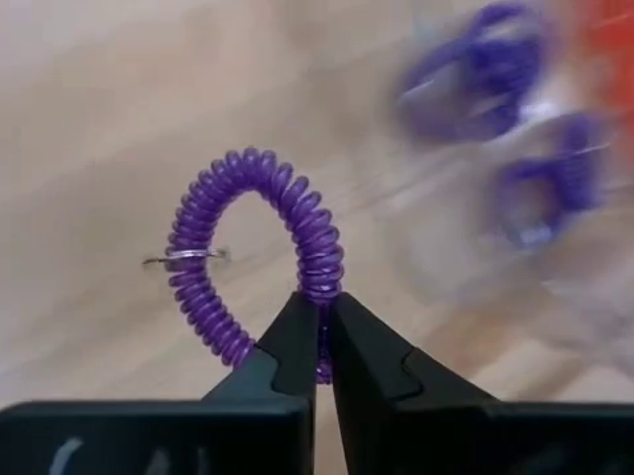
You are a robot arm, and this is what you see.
how long the purple spring keychain at (501, 63) is (cm)? Use a full sentence.

The overall length of the purple spring keychain at (501, 63) works out to 9.1 cm.

hey which is further back, the purple coil at (248, 172) or the orange spring keychain at (630, 21)
Use a full sentence.

Of the purple coil at (248, 172) and the orange spring keychain at (630, 21), the one with the larger depth is the orange spring keychain.

Please report the distance between the lens and the purple spring keychain at (501, 63). (Unit: cm) Use a full sentence.

The distance from the camera to the purple spring keychain at (501, 63) is 21.8 cm.

